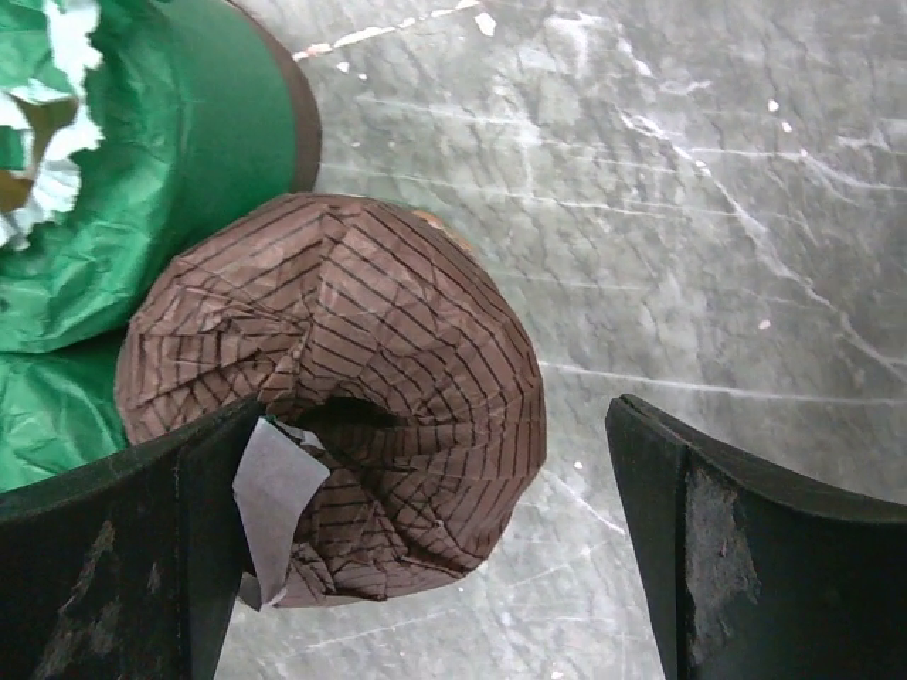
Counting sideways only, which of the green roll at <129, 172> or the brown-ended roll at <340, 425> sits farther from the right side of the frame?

The green roll.

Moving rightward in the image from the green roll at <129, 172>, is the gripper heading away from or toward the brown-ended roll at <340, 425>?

Toward.

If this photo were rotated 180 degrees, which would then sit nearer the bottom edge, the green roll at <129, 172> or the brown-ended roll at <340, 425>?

The green roll.

